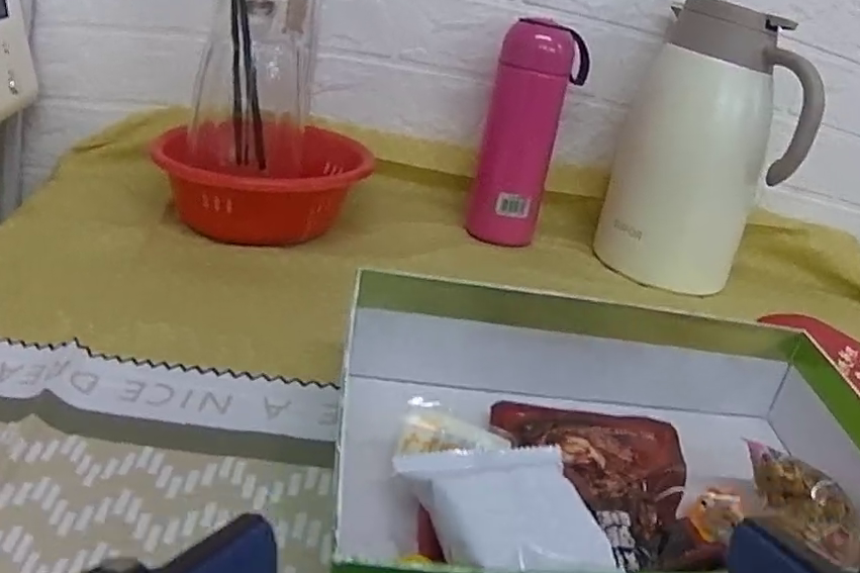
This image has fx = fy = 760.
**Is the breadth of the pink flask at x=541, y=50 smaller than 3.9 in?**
Yes

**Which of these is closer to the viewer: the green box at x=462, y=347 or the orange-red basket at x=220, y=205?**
green box

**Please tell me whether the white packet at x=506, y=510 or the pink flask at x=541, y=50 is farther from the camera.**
pink flask

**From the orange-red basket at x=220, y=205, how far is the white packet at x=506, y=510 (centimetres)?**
35.4

